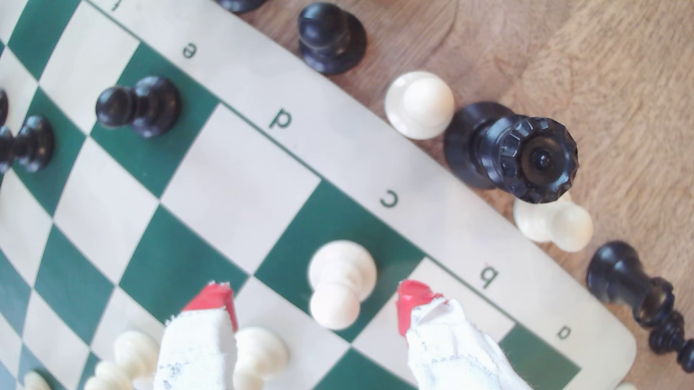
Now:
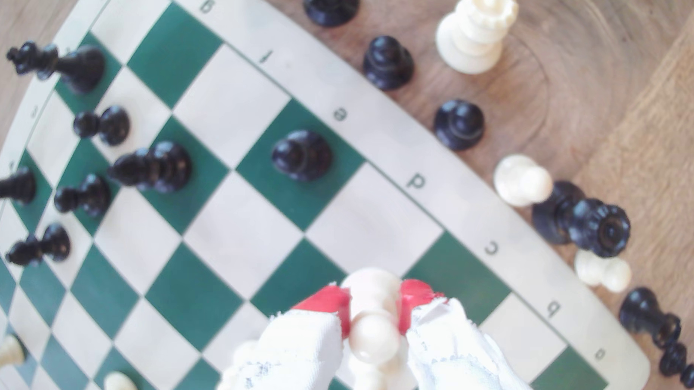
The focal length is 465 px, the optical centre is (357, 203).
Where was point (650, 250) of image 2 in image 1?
[624, 191]
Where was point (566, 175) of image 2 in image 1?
[490, 94]
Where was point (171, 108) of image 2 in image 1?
[38, 79]
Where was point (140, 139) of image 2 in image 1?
[15, 117]
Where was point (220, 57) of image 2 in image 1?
[78, 14]
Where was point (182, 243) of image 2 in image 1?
[54, 225]
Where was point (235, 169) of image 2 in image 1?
[89, 135]
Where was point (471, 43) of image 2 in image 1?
out of view
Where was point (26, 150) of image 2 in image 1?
out of view
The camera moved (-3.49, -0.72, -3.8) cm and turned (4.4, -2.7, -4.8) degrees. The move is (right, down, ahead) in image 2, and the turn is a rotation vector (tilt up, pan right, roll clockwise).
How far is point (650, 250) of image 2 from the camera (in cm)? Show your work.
Same point in image 1: (624, 191)
Lens distortion: too large to triangulate
Estimated depth ≈ 15.9 cm
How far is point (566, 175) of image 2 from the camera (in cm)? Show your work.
Same point in image 1: (490, 94)
Lens distortion: too large to triangulate
Estimated depth ≈ 16.1 cm
